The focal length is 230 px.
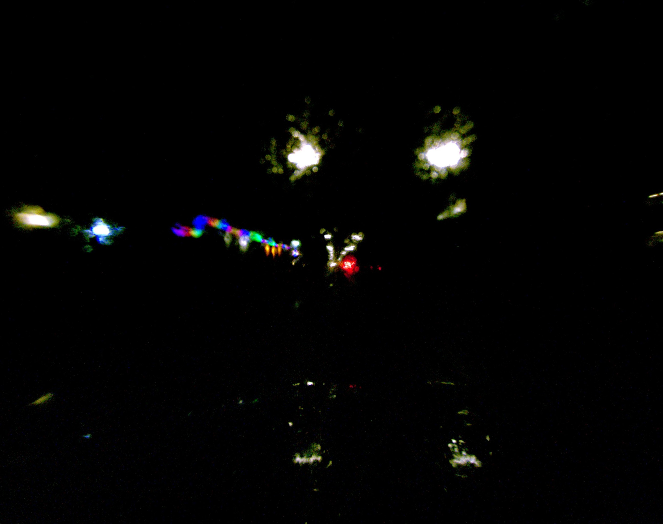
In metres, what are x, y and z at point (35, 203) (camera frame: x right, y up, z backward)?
(-11.68, 2.38, -9.14)

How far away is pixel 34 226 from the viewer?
28.9 feet

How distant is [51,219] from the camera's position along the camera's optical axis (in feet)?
32.1

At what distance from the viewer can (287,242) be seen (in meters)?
49.0

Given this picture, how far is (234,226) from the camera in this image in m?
24.3

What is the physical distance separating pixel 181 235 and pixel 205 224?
2.46 meters

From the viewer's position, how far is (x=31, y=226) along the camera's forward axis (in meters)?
8.77

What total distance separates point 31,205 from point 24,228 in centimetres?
95

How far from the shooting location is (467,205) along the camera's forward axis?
130 feet

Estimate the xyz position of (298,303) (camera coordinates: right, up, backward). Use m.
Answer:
(-1.44, -1.63, -9.80)

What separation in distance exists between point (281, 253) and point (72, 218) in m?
34.0

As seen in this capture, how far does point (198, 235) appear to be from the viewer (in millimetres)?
18319

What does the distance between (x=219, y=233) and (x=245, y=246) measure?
666cm

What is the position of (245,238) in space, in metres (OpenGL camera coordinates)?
(-10.21, 3.01, -27.26)

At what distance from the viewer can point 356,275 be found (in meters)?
28.8

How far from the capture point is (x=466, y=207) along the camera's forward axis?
3984 centimetres
